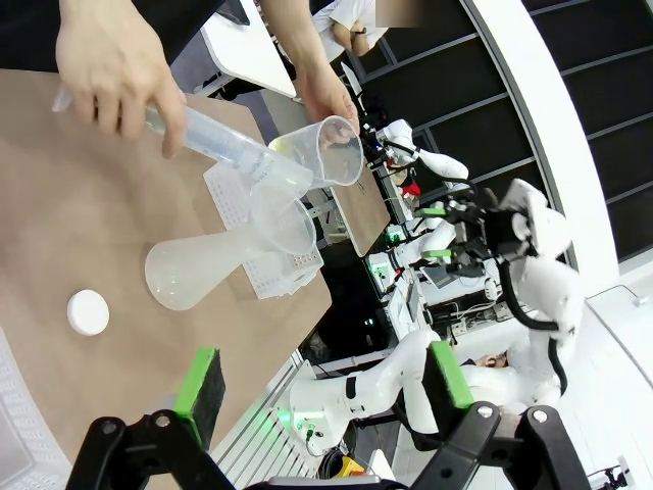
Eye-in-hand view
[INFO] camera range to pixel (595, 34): 2993 millimeters.
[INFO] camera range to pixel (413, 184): 3979 millimeters.
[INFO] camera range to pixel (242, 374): 580 millimeters.
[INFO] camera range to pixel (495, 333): 4340 millimeters.
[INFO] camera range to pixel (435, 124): 4265 millimeters.
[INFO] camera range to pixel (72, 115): 414 millimeters.
